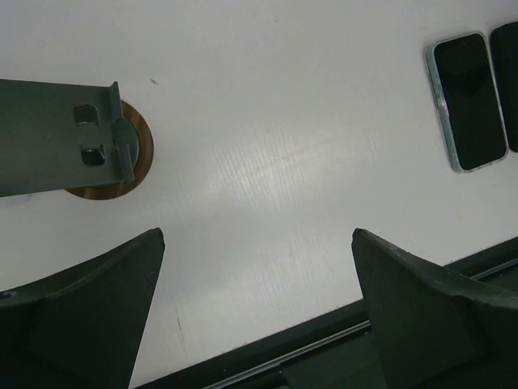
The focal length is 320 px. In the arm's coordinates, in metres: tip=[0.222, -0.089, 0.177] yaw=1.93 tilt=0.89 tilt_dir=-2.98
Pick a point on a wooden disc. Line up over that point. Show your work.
Wooden disc: at (114, 190)
Going straight down, the gripper lands at: (219, 213)
Error right in the image ≈ -0.094 m
Error up in the image ≈ 0.023 m
Image right, in the arm's axes = (cos(yaw), sin(yaw)) = (cos(1.93), sin(1.93)) = (-0.352, 0.936)
Image up, in the arm's axes = (-sin(yaw), cos(yaw)) = (-0.936, -0.352)
Move = error right · image right + error up · image up = -0.094 · (-0.352, 0.936) + 0.023 · (-0.936, -0.352) = (0.012, -0.096) m
Target = tip + move = (0.222, -0.089) + (0.012, -0.096) = (0.234, -0.185) m
Distance to move = √(0.012² + (-0.096)²) = 0.097 m
Lined up already (within 0.02 m)? 0.097 ≥ 0.02, so no
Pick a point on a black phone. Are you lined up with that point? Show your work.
Black phone: at (459, 62)
Going straight down, the gripper lands at: (219, 213)
Error right in the image ≈ 0.265 m
Error up in the image ≈ 0.164 m
Image right, in the arm's axes = (cos(yaw), sin(yaw)) = (cos(1.93), sin(1.93)) = (-0.352, 0.936)
Image up, in the arm's axes = (-sin(yaw), cos(yaw)) = (-0.936, -0.352)
Move = error right · image right + error up · image up = 0.265 · (-0.352, 0.936) + 0.164 · (-0.936, -0.352) = (-0.247, 0.190) m
Target = tip + move = (0.222, -0.089) + (-0.247, 0.190) = (-0.025, 0.101) m
Distance to move = √((-0.247)² + 0.190²) = 0.312 m
Lined up (within 0.02 m)? 0.312 ≥ 0.02, so no
